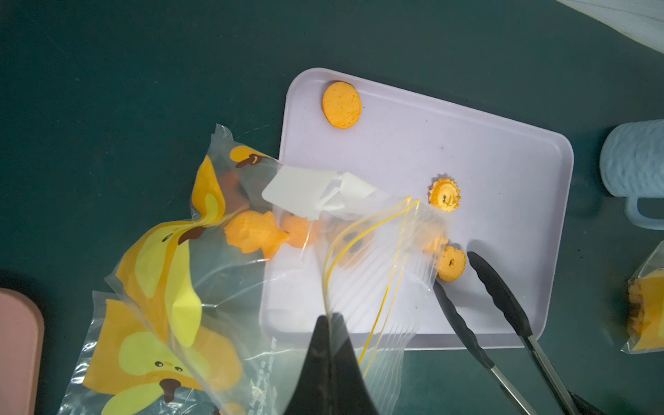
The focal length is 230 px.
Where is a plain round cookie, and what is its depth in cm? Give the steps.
Location: (342, 102)
Edge pixels: (322, 104), (361, 104)
Apparent span = 361 - 322 = 39 px
Physical span ≈ 4.1 cm
Depth = focal length · physical span / apparent span = 230 · 4.1 / 39 = 24.2 cm
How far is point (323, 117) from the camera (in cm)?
23.9
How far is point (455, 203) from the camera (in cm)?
27.6
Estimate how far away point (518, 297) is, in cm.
31.3
